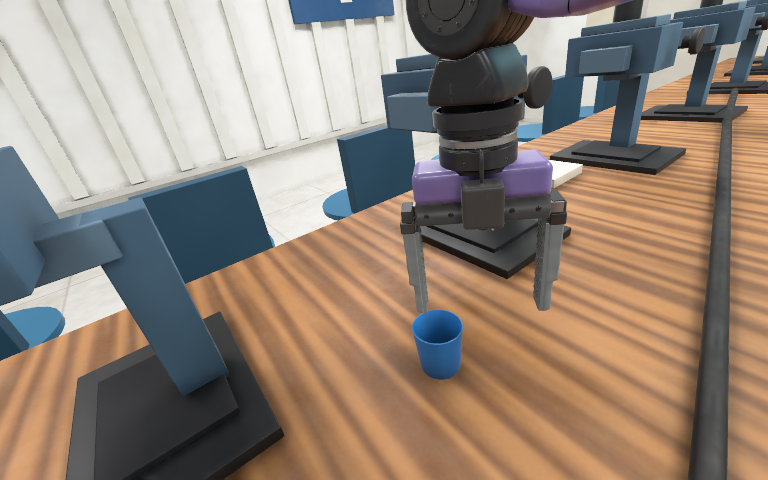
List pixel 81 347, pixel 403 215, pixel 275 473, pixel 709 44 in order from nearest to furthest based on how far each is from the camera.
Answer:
pixel 403 215, pixel 275 473, pixel 81 347, pixel 709 44

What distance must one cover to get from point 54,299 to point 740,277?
3.71m

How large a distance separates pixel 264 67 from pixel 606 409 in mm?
4126

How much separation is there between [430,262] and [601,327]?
0.958 feet

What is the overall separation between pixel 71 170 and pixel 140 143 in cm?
57.1

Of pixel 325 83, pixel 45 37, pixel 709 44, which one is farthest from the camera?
pixel 325 83

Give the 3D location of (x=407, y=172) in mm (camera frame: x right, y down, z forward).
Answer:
(106, -305, 1551)

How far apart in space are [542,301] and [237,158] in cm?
388.0

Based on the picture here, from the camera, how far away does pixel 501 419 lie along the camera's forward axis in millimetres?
366

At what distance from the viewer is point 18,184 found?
32.2cm

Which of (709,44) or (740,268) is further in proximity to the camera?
(709,44)

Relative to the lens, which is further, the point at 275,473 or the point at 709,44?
the point at 709,44

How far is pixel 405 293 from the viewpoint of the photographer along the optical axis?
0.58 metres

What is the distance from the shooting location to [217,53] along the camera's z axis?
3.35 m

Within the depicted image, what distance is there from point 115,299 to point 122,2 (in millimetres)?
2408

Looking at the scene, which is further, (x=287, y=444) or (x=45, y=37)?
(x=45, y=37)

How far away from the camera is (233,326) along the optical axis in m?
0.57

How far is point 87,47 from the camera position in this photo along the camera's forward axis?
9.222ft

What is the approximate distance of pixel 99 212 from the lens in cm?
34.2

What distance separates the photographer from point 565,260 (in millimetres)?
600

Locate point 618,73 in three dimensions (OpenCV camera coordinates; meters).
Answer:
(0.558, -0.396, 0.816)

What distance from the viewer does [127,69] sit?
2997 millimetres

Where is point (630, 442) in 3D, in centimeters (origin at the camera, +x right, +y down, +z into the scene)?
(23.6, 19.4, 32.8)
